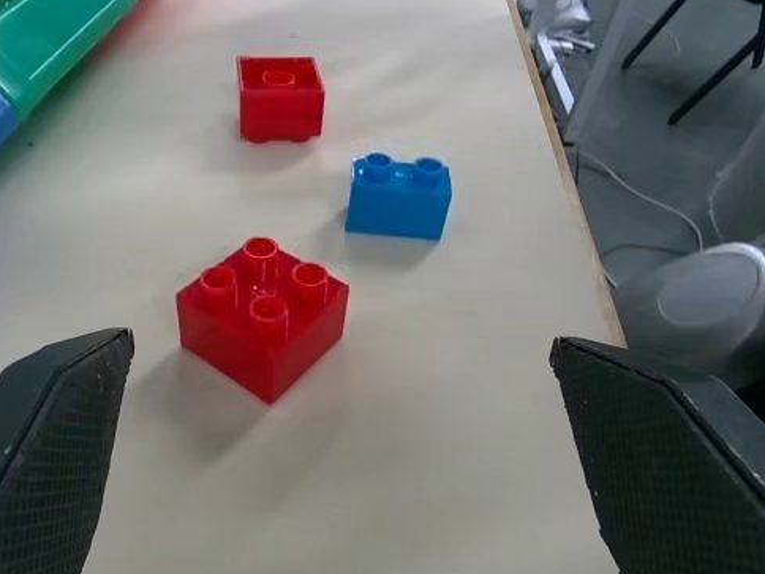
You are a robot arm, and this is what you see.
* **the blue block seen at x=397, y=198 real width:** 3 cm
